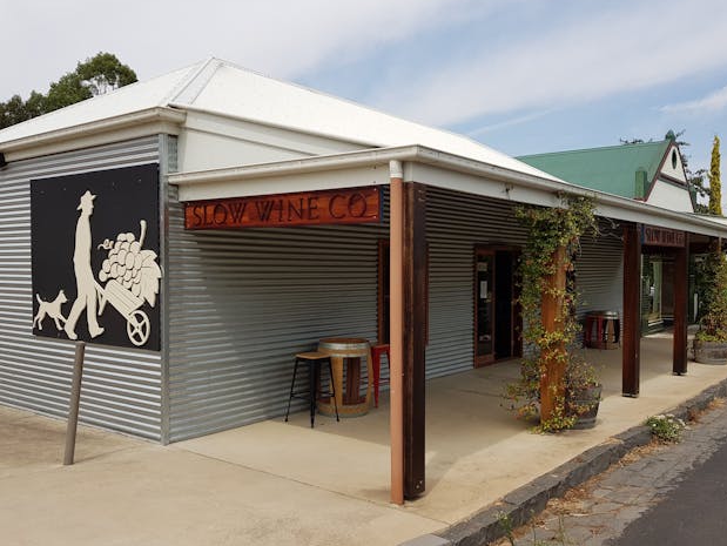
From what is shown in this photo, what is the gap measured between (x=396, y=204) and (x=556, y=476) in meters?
2.57

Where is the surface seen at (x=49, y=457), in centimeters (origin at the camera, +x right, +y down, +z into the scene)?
(-281, 166, 604)

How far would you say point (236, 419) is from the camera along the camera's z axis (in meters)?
7.04

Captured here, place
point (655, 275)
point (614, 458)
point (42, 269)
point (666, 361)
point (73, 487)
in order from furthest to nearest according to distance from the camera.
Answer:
point (655, 275) > point (666, 361) > point (42, 269) > point (614, 458) > point (73, 487)

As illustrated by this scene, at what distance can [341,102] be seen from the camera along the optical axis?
1034cm

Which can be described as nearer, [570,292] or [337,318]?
[570,292]

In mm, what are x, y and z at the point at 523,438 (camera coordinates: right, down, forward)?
(1609, 1668, 6655)

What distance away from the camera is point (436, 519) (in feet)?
14.5

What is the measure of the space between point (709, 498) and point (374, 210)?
11.5 feet

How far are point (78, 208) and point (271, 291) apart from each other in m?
2.22

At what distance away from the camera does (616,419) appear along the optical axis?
7.48m

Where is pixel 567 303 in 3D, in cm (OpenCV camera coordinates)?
(215, 32, 699)

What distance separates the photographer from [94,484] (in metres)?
5.24

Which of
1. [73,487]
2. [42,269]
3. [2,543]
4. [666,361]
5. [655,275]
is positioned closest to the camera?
[2,543]

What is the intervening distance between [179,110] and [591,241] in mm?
10772

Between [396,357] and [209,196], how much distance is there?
2.60 m

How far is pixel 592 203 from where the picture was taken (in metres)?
6.99

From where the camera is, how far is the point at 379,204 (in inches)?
193

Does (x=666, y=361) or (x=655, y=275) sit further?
(x=655, y=275)

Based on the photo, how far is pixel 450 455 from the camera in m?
6.02

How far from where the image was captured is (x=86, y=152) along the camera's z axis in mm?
7192

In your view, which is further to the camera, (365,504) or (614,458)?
(614,458)

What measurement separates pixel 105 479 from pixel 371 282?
4.47 metres
